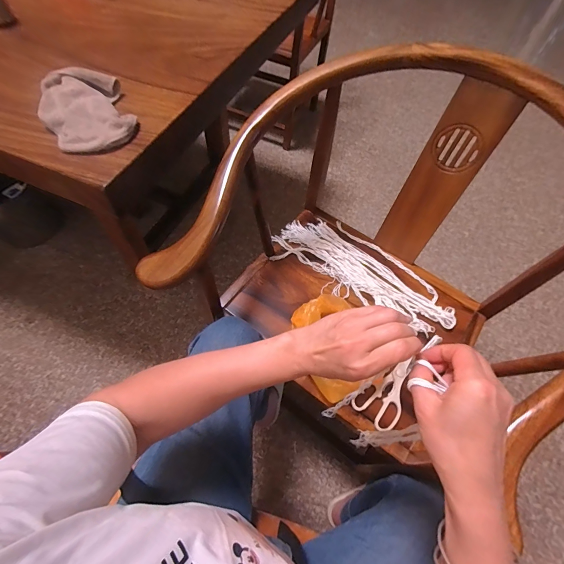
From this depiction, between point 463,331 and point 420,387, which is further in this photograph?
point 463,331

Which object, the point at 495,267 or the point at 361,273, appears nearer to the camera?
the point at 361,273

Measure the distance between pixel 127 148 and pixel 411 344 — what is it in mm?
478

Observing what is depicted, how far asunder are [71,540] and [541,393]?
0.50 meters

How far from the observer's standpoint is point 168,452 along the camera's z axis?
47.2cm

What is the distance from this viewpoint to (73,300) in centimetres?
128.0

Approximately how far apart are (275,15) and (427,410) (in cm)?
88.3

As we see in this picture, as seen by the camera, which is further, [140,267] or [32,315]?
[32,315]

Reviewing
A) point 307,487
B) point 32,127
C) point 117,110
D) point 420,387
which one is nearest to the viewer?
point 420,387

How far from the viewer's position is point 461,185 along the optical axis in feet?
2.12

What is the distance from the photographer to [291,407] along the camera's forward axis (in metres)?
1.04

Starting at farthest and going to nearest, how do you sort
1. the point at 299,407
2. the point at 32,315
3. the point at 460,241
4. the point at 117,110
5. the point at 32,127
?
1. the point at 460,241
2. the point at 32,315
3. the point at 299,407
4. the point at 32,127
5. the point at 117,110

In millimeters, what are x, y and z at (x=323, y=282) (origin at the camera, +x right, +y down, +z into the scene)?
(101, 0, 770)

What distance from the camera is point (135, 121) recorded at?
1.654 feet

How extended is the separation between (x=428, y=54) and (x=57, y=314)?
1.43 meters

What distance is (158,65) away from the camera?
0.62 meters

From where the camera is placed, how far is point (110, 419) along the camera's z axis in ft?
0.97

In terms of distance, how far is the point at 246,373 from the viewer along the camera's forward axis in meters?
0.33

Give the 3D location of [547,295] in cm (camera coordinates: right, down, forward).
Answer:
(109.4, 5.7, 131.0)

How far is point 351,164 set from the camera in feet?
5.56

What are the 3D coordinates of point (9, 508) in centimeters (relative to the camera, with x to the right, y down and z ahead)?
(-17.4, 14.4, 20.3)

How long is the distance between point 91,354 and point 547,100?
1.38 metres

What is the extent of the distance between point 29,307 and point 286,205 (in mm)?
1169
